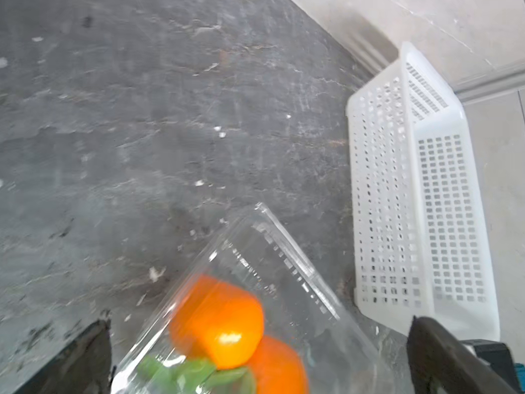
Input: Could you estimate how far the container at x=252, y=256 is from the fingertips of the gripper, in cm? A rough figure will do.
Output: Approximately 22 cm
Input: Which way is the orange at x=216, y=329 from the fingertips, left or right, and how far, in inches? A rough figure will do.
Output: 1 in left
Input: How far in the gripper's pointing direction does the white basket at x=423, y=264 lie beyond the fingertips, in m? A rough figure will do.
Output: Approximately 0.19 m
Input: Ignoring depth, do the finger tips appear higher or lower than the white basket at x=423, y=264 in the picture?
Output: Lower
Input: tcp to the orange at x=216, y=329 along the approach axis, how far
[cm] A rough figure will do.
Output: Approximately 8 cm
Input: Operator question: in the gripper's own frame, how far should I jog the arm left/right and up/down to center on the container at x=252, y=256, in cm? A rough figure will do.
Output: 1 cm left / 13 cm down
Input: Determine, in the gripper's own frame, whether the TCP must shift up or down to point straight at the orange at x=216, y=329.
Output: Down
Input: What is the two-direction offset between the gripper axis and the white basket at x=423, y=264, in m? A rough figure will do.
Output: 0.16 m right / 0.16 m down
